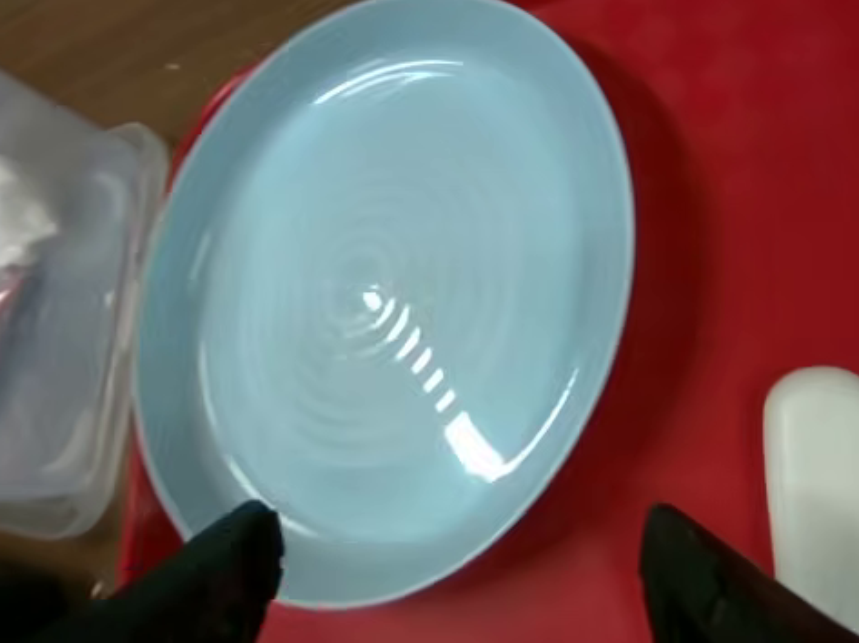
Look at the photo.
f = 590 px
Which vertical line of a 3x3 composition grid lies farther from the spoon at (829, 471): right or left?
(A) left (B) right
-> (A)
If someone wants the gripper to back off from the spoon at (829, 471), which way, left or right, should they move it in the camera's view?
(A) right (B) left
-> (B)
